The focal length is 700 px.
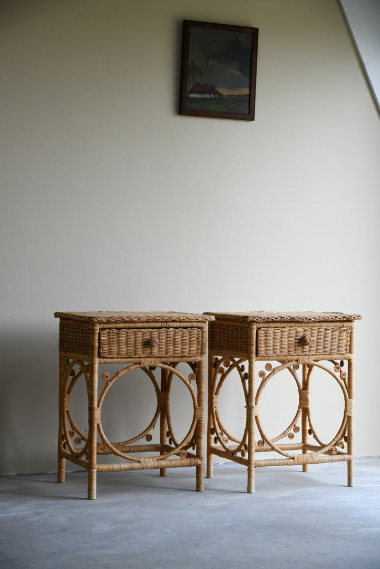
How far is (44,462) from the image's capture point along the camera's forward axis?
115 inches

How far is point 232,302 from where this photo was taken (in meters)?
3.21

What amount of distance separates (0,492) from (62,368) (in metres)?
0.51

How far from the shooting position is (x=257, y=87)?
3.26 metres

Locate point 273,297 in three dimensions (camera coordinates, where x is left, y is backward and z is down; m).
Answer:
(-0.39, -3.26, 0.06)

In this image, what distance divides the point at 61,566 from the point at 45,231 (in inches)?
58.7

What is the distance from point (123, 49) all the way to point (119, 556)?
82.8 inches

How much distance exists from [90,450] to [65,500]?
0.20 m

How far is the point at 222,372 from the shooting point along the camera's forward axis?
296 cm

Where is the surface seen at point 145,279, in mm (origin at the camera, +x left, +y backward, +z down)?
(197, -3088, -22)

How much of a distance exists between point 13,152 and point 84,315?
2.76 feet

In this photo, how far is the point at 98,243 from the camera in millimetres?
3021

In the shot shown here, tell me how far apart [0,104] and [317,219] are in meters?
1.52

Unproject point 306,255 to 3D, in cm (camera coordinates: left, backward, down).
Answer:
(-55, -332, -14)

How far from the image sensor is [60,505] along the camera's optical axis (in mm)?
2422

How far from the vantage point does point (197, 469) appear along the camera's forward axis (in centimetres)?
269

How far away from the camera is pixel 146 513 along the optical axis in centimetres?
235

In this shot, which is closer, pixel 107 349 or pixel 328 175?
pixel 107 349

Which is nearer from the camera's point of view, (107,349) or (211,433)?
(107,349)

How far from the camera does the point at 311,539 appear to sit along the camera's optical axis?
212cm
